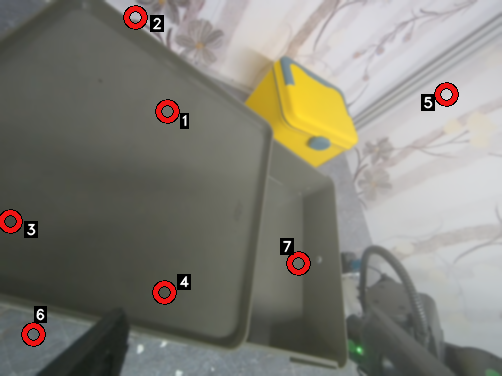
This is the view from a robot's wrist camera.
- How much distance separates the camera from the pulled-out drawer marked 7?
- 29.9 centimetres
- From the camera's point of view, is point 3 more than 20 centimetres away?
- no
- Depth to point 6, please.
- 24.1 centimetres
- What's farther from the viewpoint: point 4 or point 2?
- point 2
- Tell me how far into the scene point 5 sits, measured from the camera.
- 70.6 centimetres
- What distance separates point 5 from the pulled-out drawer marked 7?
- 72.9 centimetres
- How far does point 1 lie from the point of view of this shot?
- 19.1 centimetres
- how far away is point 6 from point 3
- 21.0 centimetres
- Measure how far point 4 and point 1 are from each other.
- 12.8 centimetres
